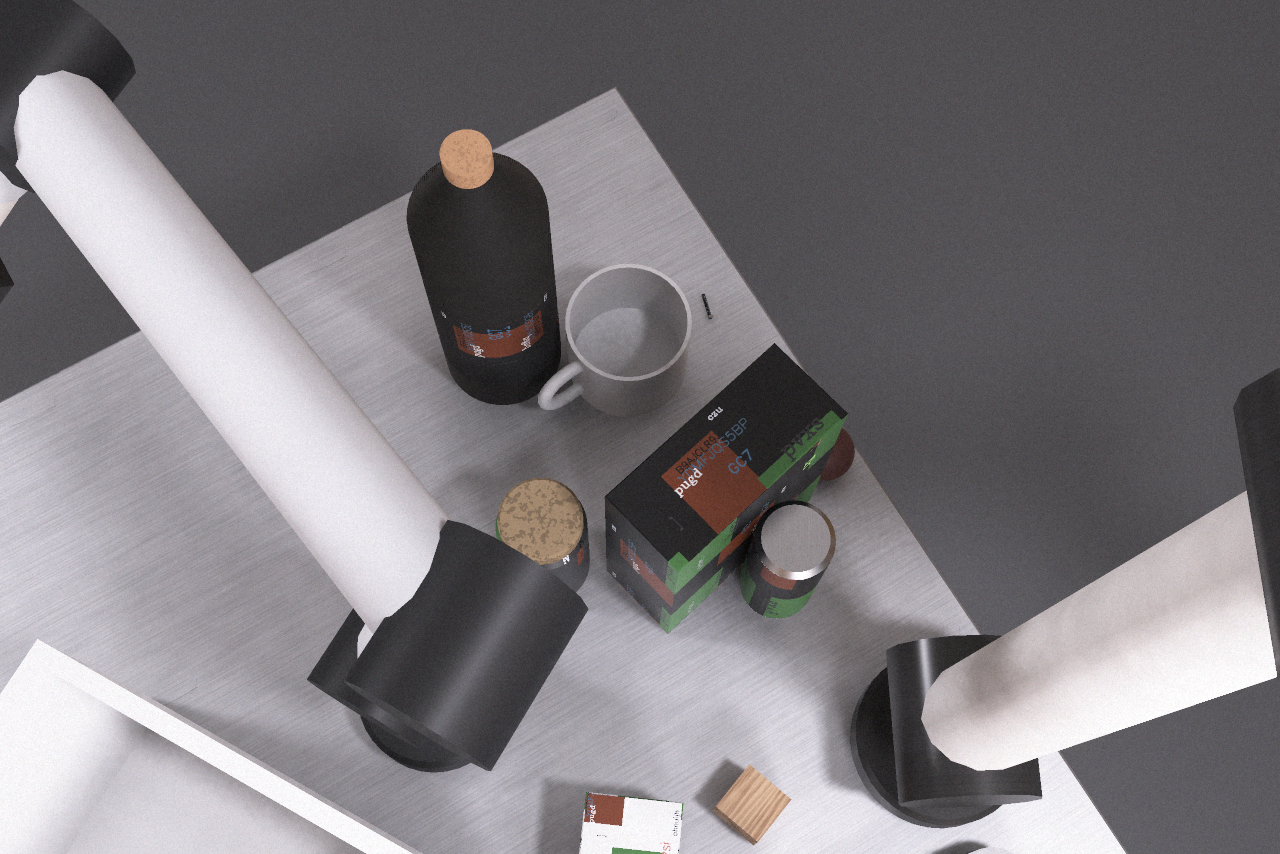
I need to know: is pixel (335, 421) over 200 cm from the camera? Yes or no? No.
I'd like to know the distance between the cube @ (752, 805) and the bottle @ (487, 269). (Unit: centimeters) About 40.1 cm.
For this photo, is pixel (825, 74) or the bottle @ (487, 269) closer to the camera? The bottle @ (487, 269).
